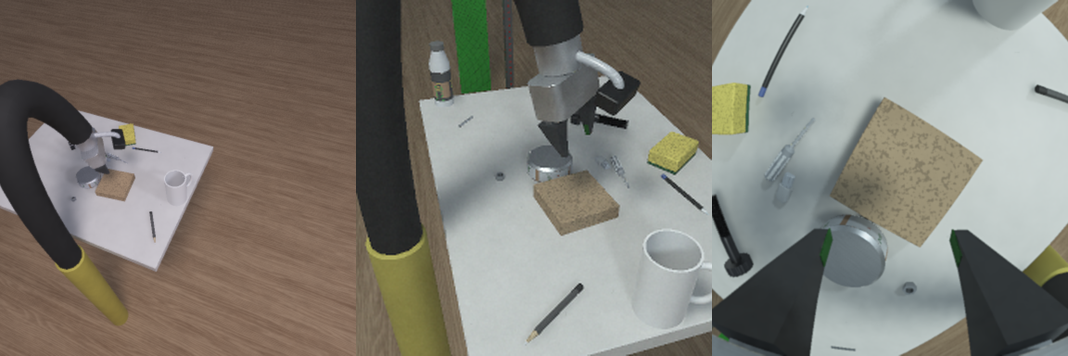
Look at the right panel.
Q: What's the distance between the box at (x=904, y=173) and the can at (x=855, y=251)? Round it.
A: 10 cm
Q: What's the distance between the pencil at (x=1065, y=99) and the screwdriver at (x=784, y=155)? Round it.
A: 32 cm
Q: What's the distance between the pen at (x=780, y=52) and the sponge at (x=721, y=110)? Round it.
A: 10 cm
